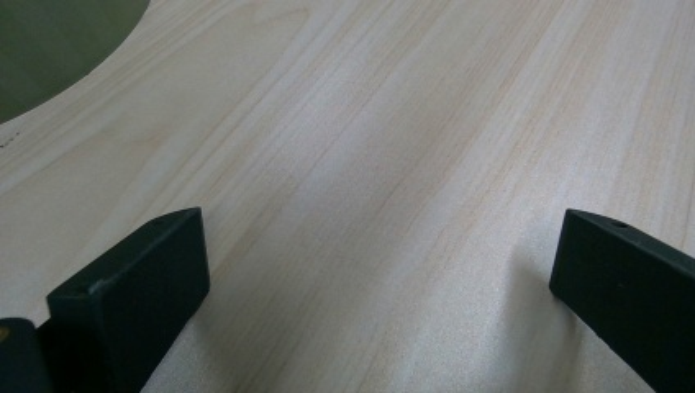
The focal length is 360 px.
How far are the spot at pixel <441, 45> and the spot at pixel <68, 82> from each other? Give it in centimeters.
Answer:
14.0 cm.
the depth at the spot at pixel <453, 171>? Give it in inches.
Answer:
4.4 in.
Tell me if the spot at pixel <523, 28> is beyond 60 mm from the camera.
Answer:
Yes.
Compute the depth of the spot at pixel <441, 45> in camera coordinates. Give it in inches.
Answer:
5.5 in.
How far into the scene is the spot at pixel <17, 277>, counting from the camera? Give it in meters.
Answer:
0.097 m.
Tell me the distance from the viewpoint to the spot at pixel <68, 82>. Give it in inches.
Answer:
5.0 in.
